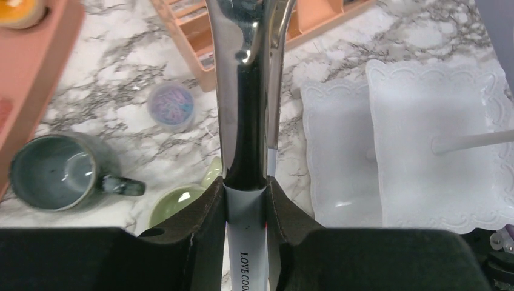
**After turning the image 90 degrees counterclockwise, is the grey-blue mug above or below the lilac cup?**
Below.

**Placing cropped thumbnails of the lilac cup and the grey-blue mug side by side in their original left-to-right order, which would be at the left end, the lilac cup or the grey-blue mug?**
The grey-blue mug.

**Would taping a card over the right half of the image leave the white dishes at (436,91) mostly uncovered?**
No.

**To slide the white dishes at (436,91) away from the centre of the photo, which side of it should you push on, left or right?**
Left.

